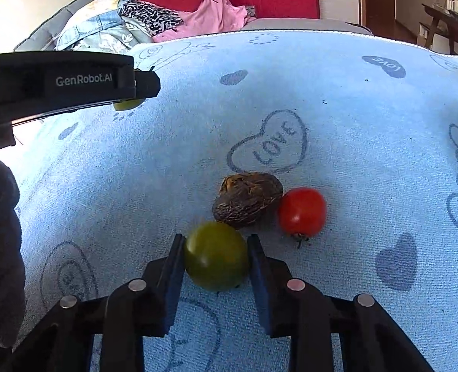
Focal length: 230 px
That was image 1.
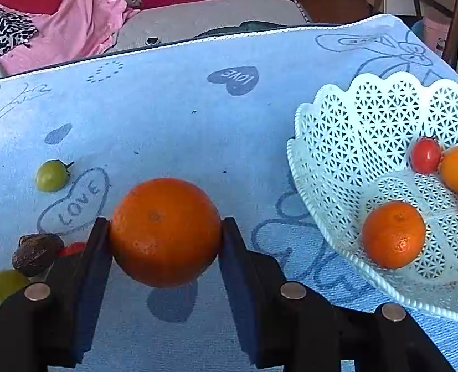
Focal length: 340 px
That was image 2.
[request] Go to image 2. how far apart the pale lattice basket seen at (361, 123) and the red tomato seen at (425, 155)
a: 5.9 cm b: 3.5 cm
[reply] a
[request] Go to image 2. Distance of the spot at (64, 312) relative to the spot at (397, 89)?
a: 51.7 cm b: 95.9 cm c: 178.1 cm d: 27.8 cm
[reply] d
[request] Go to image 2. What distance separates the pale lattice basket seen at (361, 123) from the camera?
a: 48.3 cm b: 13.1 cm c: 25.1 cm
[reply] c
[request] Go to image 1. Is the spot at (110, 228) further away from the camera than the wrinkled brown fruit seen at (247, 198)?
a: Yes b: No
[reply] a
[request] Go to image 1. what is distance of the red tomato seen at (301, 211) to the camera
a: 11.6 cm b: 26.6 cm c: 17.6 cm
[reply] a
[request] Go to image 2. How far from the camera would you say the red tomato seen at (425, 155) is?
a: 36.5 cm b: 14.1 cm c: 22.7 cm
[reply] c
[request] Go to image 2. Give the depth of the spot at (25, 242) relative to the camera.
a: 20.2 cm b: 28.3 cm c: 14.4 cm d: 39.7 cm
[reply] a
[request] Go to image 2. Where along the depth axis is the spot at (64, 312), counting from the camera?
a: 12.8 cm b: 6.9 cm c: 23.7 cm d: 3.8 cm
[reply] b
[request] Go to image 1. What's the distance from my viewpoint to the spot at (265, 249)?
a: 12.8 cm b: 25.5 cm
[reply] a
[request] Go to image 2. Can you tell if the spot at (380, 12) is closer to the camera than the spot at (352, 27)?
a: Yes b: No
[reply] b
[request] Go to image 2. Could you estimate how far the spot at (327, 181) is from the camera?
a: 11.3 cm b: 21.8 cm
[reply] b
